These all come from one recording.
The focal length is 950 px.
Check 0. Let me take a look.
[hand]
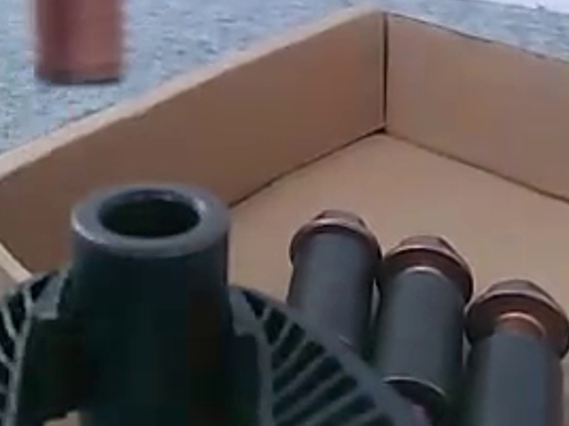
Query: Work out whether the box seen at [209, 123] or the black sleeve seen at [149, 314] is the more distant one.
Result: The box is deeper.
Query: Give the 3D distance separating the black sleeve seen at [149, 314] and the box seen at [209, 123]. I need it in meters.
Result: Best guess: 0.136 m.
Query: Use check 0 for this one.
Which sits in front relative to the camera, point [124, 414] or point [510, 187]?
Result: Point [124, 414] is in front.
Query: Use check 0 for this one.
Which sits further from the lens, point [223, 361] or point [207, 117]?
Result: That would be point [207, 117].
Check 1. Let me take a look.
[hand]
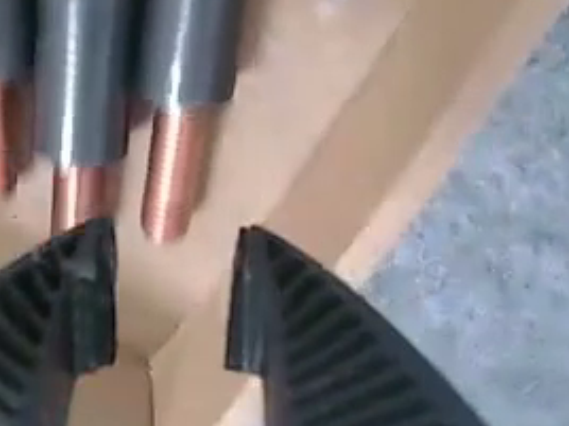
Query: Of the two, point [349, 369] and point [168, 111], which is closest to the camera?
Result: It's point [349, 369].
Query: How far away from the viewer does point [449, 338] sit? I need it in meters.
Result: Estimated at 0.206 m.
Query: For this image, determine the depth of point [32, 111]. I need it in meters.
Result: The depth is 0.174 m.
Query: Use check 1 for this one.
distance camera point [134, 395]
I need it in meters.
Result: 0.192 m from the camera.
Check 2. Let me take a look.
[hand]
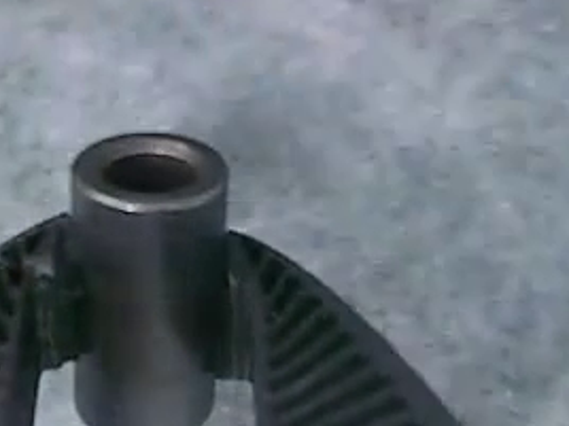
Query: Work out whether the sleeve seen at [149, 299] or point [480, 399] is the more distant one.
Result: Point [480, 399], it's more distant.
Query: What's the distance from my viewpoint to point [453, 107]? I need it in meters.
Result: About 0.161 m.
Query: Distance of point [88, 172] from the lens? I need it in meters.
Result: That's 0.112 m.
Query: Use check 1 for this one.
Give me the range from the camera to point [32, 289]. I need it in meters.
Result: 0.112 m, roughly.
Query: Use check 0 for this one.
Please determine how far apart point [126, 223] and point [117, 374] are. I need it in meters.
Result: 0.018 m
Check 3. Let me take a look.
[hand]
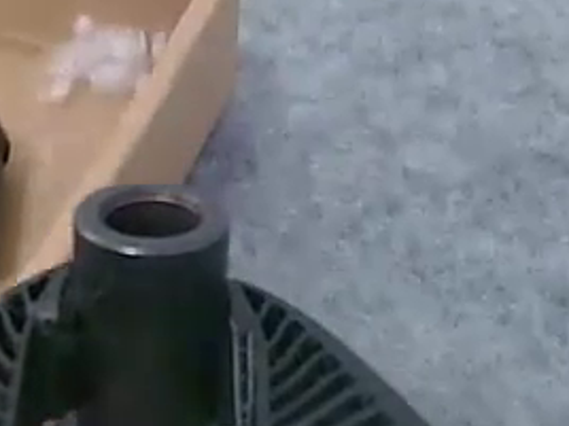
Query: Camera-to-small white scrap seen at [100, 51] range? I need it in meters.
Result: Somewhere near 0.248 m.
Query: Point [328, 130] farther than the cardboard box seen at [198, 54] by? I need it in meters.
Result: Something like 0.046 m.
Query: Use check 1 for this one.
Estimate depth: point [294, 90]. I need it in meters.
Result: Depth: 0.182 m.
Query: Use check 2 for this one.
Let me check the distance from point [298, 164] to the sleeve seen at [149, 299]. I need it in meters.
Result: Approximately 0.052 m.
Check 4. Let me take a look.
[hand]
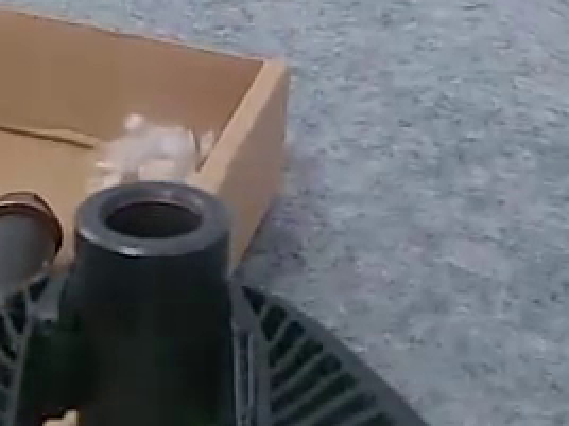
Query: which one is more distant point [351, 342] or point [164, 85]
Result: Farther: point [164, 85]
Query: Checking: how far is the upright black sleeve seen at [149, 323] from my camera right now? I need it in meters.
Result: 0.106 m, roughly.
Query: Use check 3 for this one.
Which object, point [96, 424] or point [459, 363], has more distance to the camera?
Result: Point [459, 363] is the farther one.
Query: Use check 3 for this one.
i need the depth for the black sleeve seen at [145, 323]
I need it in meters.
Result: Its depth is about 0.108 m.
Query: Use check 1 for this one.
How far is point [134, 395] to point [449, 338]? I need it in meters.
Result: approx 0.066 m
